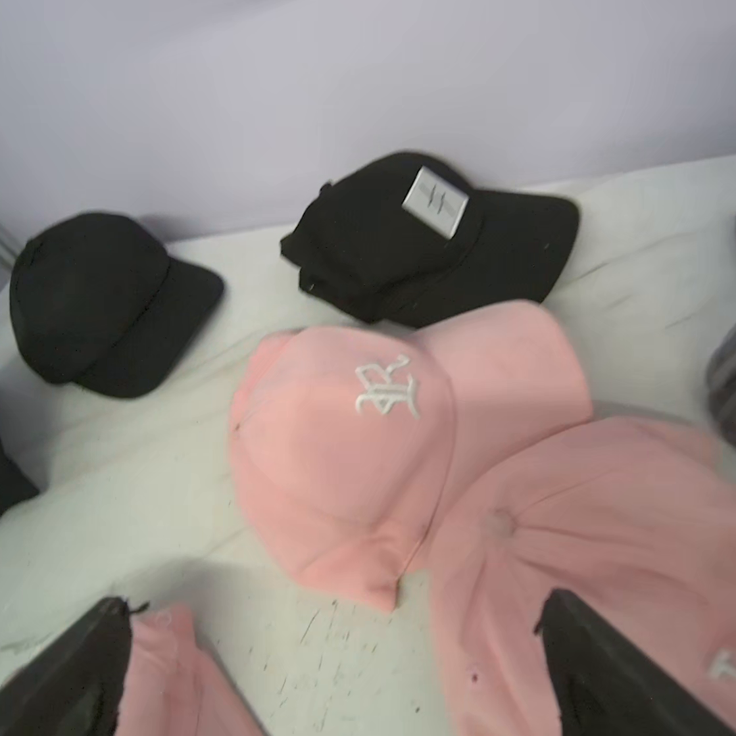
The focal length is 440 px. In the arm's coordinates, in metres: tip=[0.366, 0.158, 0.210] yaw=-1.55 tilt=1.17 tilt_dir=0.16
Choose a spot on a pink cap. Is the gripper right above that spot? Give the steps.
Pink cap: pixel (371, 421)
Going straight down, the gripper lands at: (448, 703)
Offset right in the picture ≈ -0.020 m
Offset up in the picture ≈ 0.134 m
Picture right, in the arm's axes = (cos(yaw), sin(yaw)) = (cos(-1.55), sin(-1.55)) = (0.021, -1.000)
Picture up, in the arm's axes = (-sin(yaw), cos(yaw)) = (1.000, 0.021)
Move = offset right * picture right + offset up * picture up = -0.020 * (0.021, -1.000) + 0.134 * (1.000, 0.021) = (0.134, 0.023) m
Goal = tip + move = (0.366, 0.158) + (0.134, 0.023) = (0.500, 0.181) m
Length of the move = sqrt(0.134^2 + 0.023^2) = 0.136 m
Lined up (within 0.02 m)? 0.136 >= 0.02, so no
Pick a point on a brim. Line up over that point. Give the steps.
Brim: pixel (143, 355)
Going straight down, the gripper lands at: (448, 703)
Offset right in the picture ≈ -0.266 m
Offset up in the picture ≈ 0.280 m
Picture right, in the arm's axes = (cos(yaw), sin(yaw)) = (cos(-1.55), sin(-1.55)) = (0.021, -1.000)
Picture up, in the arm's axes = (-sin(yaw), cos(yaw)) = (1.000, 0.021)
Move = offset right * picture right + offset up * picture up = -0.266 * (0.021, -1.000) + 0.280 * (1.000, 0.021) = (0.274, 0.272) m
Goal = tip + move = (0.366, 0.158) + (0.274, 0.272) = (0.640, 0.430) m
Length of the move = sqrt(0.274^2 + 0.272^2) = 0.386 m
Lined up already (within 0.02 m)? 0.386 >= 0.02, so no
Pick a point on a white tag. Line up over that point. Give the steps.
White tag: pixel (437, 202)
Going straight down, the gripper lands at: (448, 703)
Offset right in the picture ≈ 0.051 m, ignoring height (the point only appears left of the landing spot because of the viewpoint)
Offset up in the picture ≈ 0.328 m
Picture right, in the arm's axes = (cos(yaw), sin(yaw)) = (cos(-1.55), sin(-1.55)) = (0.021, -1.000)
Picture up, in the arm's axes = (-sin(yaw), cos(yaw)) = (1.000, 0.021)
Move = offset right * picture right + offset up * picture up = 0.051 * (0.021, -1.000) + 0.328 * (1.000, 0.021) = (0.329, -0.044) m
Goal = tip + move = (0.366, 0.158) + (0.329, -0.044) = (0.695, 0.114) m
Length of the move = sqrt(0.329^2 + (-0.044)^2) = 0.332 m
Lined up already (within 0.02 m)? 0.332 >= 0.02, so no
